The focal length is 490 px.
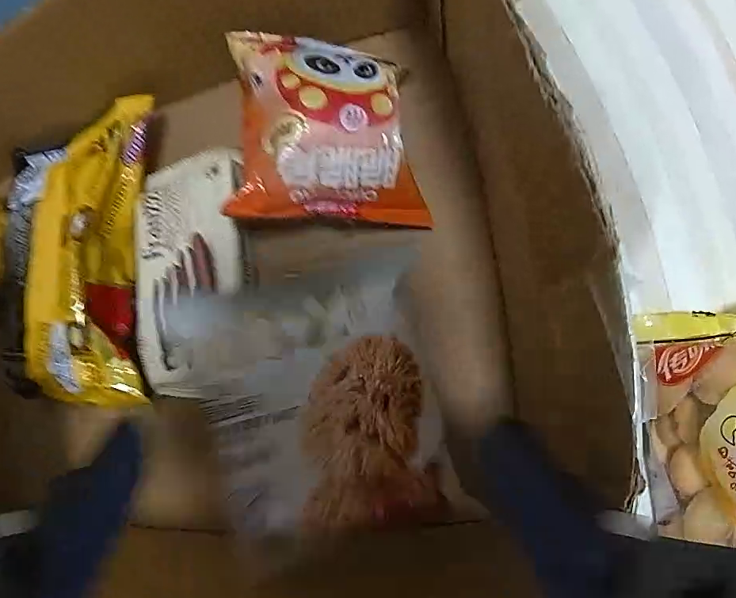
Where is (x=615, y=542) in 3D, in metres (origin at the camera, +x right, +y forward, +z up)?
(0.042, 0.068, -0.040)

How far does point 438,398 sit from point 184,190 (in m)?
0.169

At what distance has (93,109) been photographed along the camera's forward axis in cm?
26.4

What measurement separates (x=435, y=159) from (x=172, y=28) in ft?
0.498

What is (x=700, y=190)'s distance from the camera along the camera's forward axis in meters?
0.215

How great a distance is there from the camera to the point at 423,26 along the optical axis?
24.5 cm

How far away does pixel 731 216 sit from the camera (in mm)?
209

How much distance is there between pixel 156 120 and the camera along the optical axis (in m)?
0.282

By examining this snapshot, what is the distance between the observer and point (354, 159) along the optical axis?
0.751 ft

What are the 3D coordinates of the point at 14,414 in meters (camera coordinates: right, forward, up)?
(-0.242, 0.273, -0.083)

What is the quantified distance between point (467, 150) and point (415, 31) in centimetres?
7.9

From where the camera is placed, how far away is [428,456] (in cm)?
21.5

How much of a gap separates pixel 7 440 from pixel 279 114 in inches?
11.28

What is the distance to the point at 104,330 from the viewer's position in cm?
23.9

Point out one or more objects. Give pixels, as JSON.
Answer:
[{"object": "brown puffball", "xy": [345, 387]}]
